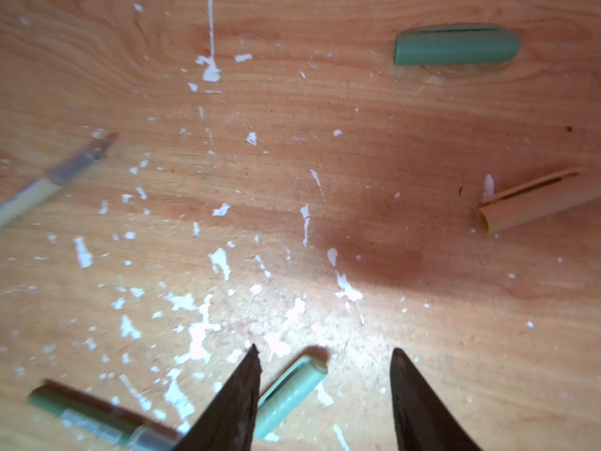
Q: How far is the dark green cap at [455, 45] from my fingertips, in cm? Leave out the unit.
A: 14.9
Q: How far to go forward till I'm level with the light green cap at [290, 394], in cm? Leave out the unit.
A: 2.9
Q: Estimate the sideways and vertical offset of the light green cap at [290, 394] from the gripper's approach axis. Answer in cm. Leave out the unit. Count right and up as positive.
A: -2.0, -6.7
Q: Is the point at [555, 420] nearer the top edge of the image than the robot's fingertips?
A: No
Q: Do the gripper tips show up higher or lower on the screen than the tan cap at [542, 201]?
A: Lower
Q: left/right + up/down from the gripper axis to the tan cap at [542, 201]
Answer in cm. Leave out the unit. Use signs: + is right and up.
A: 11.0, 3.8
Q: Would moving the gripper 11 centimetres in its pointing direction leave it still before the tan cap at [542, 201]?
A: No
